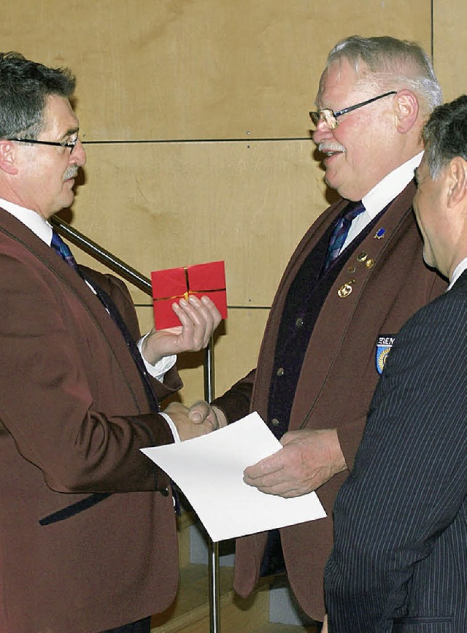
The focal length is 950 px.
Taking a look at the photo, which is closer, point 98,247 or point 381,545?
point 381,545

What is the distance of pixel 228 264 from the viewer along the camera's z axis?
395 cm

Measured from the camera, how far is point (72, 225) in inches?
164

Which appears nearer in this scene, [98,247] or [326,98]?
[326,98]

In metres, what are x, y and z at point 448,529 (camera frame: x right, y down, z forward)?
(0.32, 0.32, 1.41)

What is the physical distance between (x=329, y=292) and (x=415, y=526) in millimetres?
991

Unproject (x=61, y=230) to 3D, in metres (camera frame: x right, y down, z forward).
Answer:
(-0.68, -0.34, 3.78)

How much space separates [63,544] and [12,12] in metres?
2.79

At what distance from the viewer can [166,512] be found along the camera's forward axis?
2.40 meters

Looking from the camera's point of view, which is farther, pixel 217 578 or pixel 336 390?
pixel 217 578

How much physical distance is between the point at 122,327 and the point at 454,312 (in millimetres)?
1261

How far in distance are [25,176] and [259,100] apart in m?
1.68

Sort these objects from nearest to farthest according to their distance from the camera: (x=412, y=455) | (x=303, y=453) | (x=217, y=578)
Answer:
(x=412, y=455) < (x=303, y=453) < (x=217, y=578)

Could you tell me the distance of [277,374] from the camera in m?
2.39

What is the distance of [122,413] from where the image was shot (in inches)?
91.9

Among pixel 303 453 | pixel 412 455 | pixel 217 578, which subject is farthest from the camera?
pixel 217 578

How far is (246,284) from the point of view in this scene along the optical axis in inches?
155

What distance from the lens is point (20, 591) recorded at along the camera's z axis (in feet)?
7.20

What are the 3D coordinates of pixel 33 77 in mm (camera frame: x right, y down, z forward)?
(-499, -596, 2361)

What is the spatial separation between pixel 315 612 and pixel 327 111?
4.06 feet

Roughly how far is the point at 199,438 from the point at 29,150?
0.84 meters

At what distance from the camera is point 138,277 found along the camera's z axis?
140 inches

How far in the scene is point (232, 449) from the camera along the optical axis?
216cm
